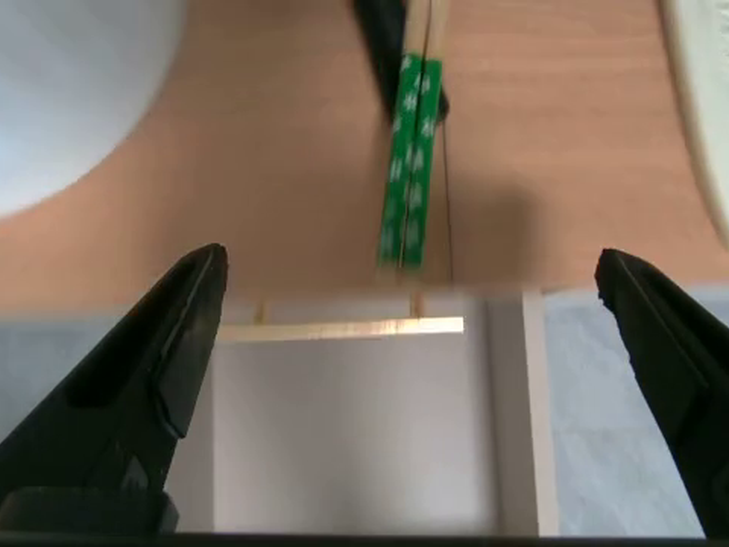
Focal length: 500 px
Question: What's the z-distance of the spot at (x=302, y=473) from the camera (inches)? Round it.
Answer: 23 inches.

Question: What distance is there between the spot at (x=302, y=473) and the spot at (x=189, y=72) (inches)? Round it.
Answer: 19 inches.

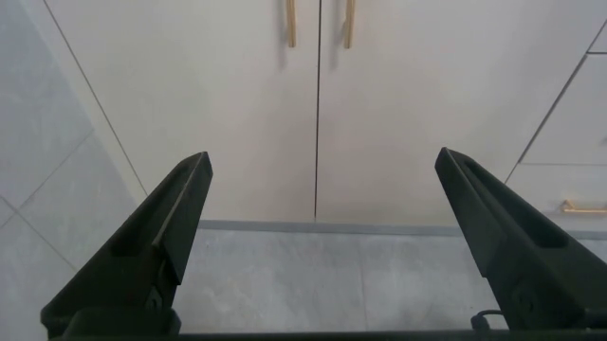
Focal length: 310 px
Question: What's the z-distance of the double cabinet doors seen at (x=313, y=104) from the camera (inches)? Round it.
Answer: 21 inches.

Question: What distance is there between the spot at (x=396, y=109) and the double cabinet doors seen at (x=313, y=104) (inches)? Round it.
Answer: 6 inches.

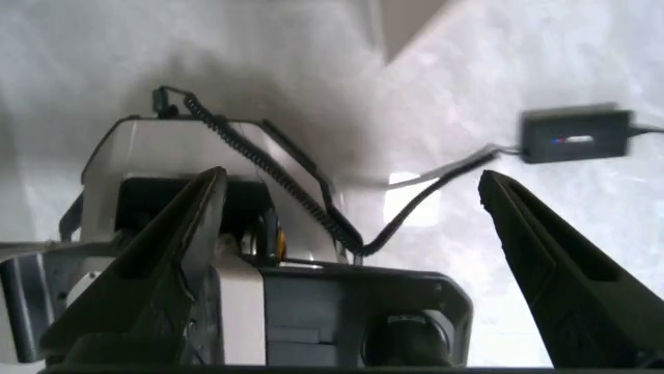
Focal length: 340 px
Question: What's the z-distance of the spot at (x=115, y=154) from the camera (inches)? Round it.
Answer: 23 inches.

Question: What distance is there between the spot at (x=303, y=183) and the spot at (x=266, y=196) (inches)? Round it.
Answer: 3 inches.

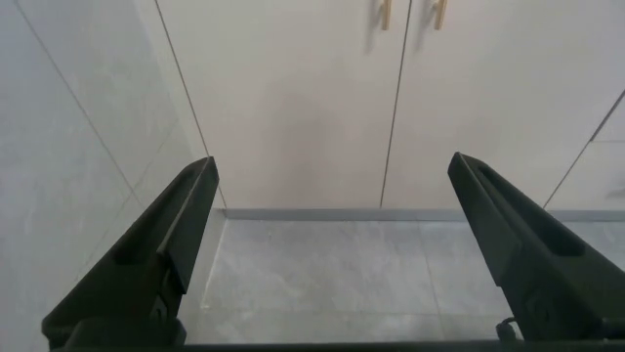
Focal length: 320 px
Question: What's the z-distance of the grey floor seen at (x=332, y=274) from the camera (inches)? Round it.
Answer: 32 inches.

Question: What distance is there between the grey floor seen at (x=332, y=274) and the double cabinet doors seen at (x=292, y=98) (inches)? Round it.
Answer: 18 inches.

